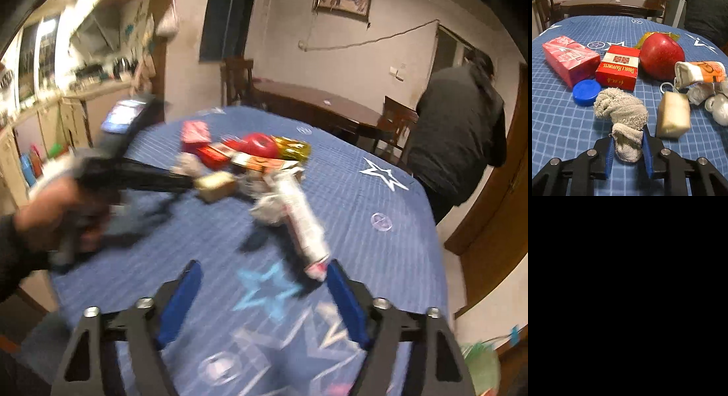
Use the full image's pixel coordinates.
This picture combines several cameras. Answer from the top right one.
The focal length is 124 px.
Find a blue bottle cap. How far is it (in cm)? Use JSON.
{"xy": [587, 92], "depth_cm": 14.8}
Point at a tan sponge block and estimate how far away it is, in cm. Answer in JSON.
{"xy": [673, 116], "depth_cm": 12.0}
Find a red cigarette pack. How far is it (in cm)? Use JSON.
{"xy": [619, 67], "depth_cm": 16.8}
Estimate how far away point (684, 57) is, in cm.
17.3
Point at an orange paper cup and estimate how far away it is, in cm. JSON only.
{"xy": [702, 72], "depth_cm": 13.0}
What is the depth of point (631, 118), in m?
0.110
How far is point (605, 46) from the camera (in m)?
0.254
